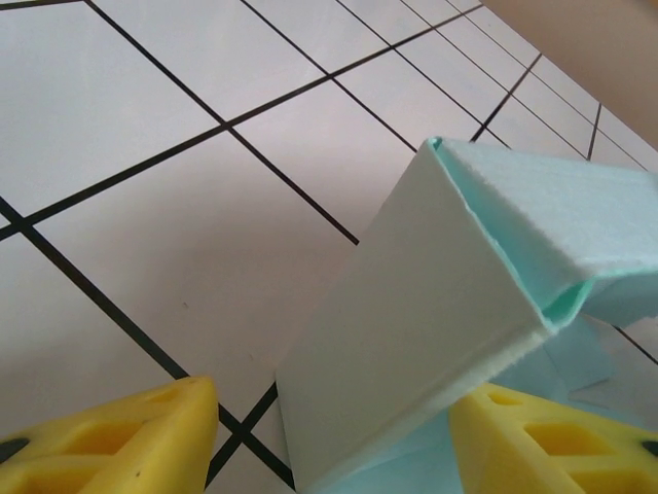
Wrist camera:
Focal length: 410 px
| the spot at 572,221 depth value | 7.2 cm |
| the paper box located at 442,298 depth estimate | 7.3 cm |
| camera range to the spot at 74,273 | 13.4 cm |
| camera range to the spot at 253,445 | 12.9 cm |
